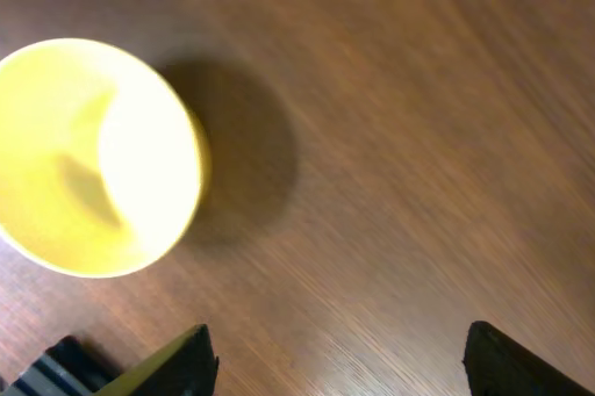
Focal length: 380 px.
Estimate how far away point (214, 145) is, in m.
0.234
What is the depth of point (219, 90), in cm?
22.8
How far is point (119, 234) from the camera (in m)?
0.235
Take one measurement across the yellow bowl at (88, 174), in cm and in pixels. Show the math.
True size ~ 12.0 cm
Edge pixels: (88, 41), (88, 276)
Apparent size = 276 - 41 = 235 px
